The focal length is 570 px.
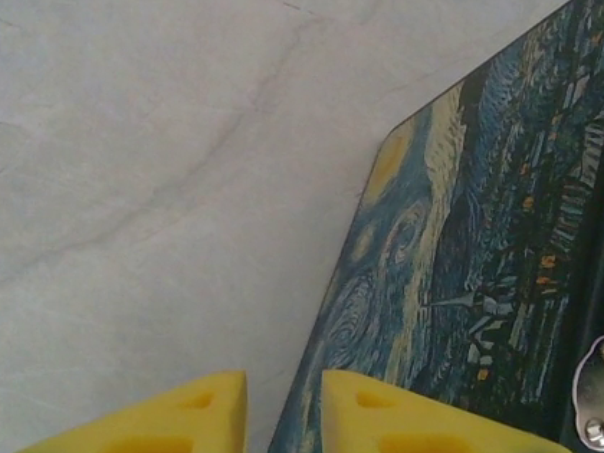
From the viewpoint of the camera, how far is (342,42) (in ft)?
1.054

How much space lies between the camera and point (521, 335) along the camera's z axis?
0.431 feet

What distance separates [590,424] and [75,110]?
0.835ft

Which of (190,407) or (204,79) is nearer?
(190,407)

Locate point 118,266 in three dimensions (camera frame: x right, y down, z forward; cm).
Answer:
(-8.8, 1.9, 27.0)

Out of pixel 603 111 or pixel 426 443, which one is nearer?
pixel 426 443

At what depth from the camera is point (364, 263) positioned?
25.1 centimetres

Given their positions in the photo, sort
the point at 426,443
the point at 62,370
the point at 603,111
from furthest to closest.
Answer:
the point at 62,370, the point at 603,111, the point at 426,443

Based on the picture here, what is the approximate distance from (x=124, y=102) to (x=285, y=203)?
9.8 cm

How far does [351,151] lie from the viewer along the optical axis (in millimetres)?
311

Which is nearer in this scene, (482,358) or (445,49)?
(482,358)

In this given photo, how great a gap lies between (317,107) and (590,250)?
0.207 metres

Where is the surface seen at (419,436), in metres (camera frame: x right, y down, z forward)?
(0.014, 0.026, 0.072)

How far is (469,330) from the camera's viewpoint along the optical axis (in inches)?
6.00

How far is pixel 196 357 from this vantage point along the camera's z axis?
0.273 m

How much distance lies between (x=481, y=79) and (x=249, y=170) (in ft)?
0.428

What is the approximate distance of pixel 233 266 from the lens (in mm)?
284

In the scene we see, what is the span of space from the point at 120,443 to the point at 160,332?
0.677 feet

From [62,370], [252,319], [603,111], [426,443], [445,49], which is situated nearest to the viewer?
[426,443]

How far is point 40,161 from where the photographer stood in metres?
0.269

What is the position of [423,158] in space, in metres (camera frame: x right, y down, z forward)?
(0.051, -0.028, 0.236)

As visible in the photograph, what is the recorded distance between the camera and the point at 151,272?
27.4 cm

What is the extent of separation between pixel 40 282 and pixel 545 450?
0.244m
